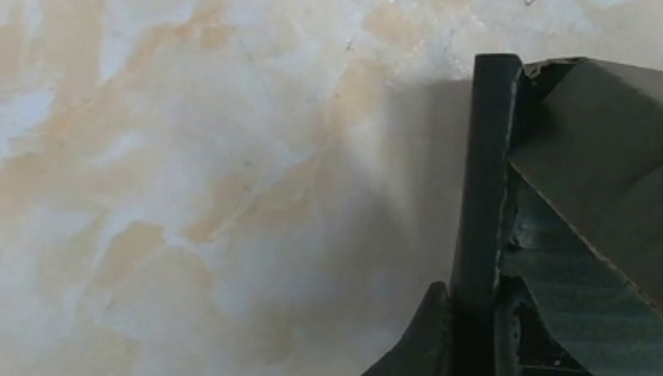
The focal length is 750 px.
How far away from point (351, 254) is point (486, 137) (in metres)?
0.037

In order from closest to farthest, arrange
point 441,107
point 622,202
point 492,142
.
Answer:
point 622,202 < point 492,142 < point 441,107

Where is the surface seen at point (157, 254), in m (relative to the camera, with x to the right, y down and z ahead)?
(-0.030, 0.012, 0.143)

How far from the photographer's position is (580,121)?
12.6cm

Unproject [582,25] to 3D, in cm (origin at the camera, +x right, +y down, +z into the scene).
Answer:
(5.4, -3.6, 15.6)

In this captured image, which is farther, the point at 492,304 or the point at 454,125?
the point at 454,125

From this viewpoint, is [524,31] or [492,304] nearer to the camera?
[492,304]

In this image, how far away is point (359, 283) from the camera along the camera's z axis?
0.489ft

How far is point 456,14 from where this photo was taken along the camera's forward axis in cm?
15.1

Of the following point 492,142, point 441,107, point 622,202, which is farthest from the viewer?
point 441,107

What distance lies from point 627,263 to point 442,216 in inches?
2.22

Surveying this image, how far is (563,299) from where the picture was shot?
154 mm

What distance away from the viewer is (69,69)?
14.0 cm

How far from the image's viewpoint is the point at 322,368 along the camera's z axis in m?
0.148

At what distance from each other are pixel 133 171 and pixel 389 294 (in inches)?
2.07

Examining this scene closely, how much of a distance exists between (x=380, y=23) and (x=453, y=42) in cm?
1.5

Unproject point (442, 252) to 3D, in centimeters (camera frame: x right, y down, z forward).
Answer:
(2.3, 1.3, 15.2)

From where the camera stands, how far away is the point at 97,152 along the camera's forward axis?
14.0cm

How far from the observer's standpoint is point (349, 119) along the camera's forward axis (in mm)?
148

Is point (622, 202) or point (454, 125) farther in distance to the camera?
point (454, 125)

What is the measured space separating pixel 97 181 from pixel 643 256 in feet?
0.308

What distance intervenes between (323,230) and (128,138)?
3.8 centimetres

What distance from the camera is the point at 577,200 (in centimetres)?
11.4
